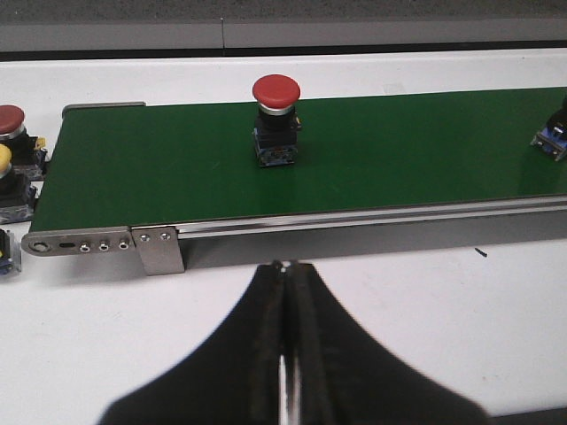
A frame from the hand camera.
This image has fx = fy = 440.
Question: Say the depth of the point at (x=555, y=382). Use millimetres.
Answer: 355 mm

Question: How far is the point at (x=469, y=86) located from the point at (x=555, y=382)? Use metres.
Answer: 0.402 m

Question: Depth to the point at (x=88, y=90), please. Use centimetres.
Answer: 56.3 cm

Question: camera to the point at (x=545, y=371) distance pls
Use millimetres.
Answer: 361 mm

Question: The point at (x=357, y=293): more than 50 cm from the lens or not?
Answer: No

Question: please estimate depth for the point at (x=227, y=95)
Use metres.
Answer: 0.575 m

